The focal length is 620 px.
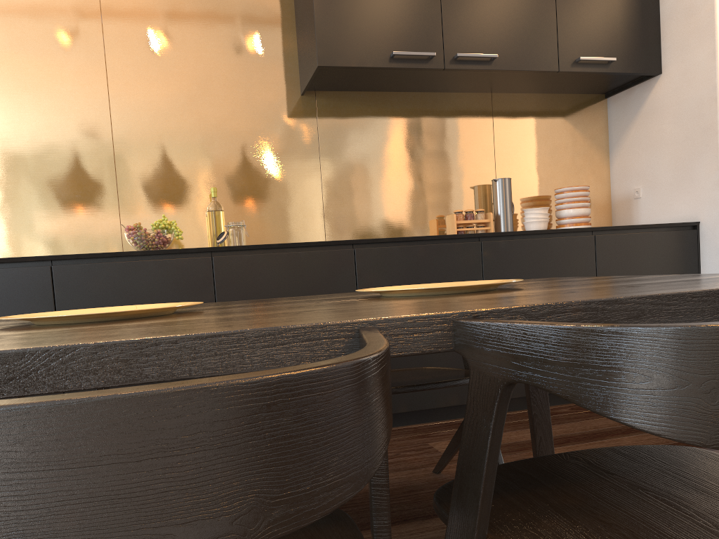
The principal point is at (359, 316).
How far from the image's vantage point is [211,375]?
65cm

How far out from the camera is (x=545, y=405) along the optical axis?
193 centimetres

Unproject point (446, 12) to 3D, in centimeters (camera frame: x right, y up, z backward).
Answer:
(44, 152, -311)

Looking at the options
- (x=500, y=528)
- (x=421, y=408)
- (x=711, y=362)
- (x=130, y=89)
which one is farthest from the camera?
(x=130, y=89)

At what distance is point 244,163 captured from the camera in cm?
335

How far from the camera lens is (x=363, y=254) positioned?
2818 millimetres

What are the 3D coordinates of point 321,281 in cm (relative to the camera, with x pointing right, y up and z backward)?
(-17, 16, -277)

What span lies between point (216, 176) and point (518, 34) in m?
1.74

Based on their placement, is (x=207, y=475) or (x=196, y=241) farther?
(x=196, y=241)

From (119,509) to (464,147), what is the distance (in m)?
3.58

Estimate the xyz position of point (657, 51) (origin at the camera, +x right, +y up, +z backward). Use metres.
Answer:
(1.65, 1.47, -3.44)

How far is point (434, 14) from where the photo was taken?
122 inches

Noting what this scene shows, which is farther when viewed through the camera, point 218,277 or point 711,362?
point 218,277

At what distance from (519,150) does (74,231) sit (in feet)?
8.39

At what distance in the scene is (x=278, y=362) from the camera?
26.2 inches

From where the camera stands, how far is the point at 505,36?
3.20 m

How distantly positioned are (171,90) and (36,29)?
2.24 ft

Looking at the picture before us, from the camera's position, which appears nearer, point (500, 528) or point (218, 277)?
point (500, 528)

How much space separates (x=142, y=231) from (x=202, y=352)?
87.9 inches

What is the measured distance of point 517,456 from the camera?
92.9 inches

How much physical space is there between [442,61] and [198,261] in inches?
62.8

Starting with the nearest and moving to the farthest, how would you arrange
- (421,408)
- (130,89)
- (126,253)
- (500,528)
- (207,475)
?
1. (207,475)
2. (500,528)
3. (126,253)
4. (421,408)
5. (130,89)

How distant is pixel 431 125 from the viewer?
3618 mm
